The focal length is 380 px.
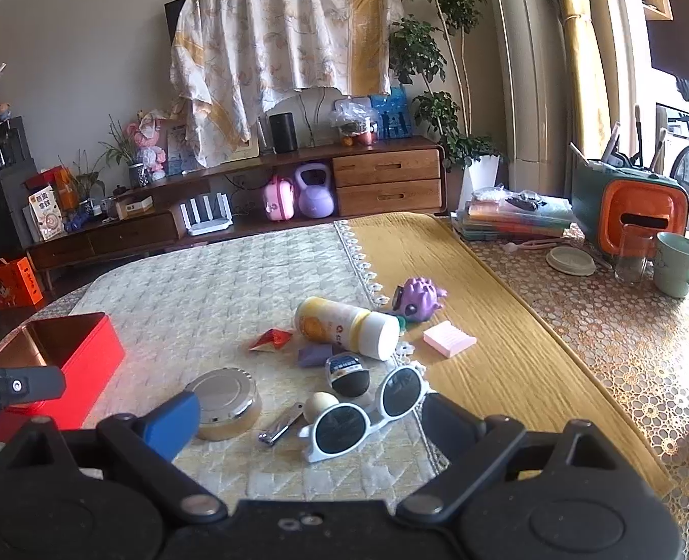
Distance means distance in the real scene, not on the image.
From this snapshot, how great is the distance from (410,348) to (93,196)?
2.416 meters

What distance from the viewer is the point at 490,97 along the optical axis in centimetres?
168.9

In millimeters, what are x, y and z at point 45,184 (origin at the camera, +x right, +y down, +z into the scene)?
(-1921, -674, 1846)

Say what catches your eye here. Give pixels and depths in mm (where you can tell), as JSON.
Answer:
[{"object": "nail clipper", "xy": [281, 428], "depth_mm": 299}, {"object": "green mug", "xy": [677, 264]}, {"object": "small pale ball", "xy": [321, 404]}, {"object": "purple toy", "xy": [414, 294], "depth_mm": 408}, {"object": "red wrapper", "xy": [270, 340], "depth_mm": 398}]

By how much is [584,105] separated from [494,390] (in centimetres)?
156.8

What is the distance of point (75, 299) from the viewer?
623 mm

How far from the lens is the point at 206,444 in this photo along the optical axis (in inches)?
11.57

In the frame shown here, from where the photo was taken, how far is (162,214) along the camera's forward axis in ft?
5.844

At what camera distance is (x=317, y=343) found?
16.24 inches

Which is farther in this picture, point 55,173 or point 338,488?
point 55,173

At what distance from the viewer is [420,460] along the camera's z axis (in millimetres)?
262

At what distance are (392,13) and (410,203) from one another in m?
0.997

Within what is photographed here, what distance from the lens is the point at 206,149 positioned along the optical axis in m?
1.850

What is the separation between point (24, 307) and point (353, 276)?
241.4 cm

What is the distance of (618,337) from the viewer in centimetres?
35.7

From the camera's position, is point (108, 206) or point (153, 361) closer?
point (153, 361)

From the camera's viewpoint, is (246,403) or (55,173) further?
(55,173)

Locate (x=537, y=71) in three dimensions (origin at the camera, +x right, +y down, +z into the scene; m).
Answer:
(0.910, -0.978, 1.395)
